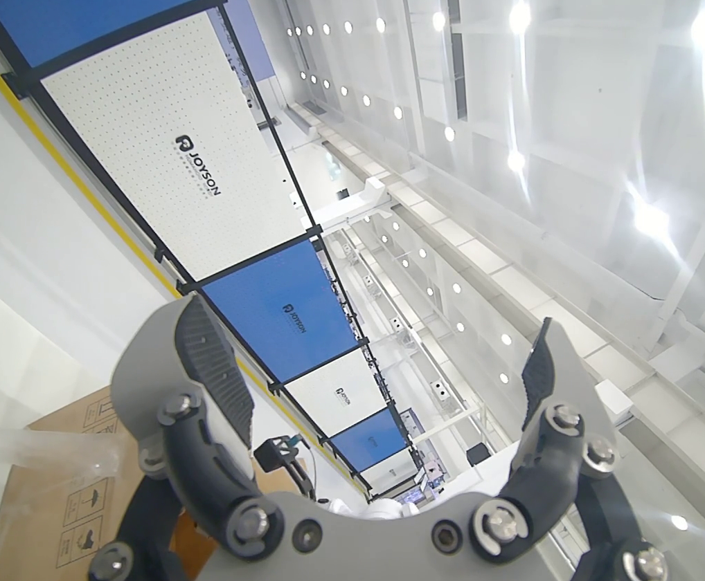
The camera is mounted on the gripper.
Point [102, 182] to point [602, 28], how far?
A. 5.43 m B. 8.02 m C. 11.84 m
A
Point [105, 180] to point [350, 402], how far?
A. 3.52 m B. 7.54 m
A
Point [185, 102] to point [467, 274], how far?
A. 62.80 m B. 6.54 m C. 29.54 m D. 13.89 m
B
In this picture, how far from the camera is point [467, 274]?
A. 29.21 m B. 14.66 m C. 7.36 m
C
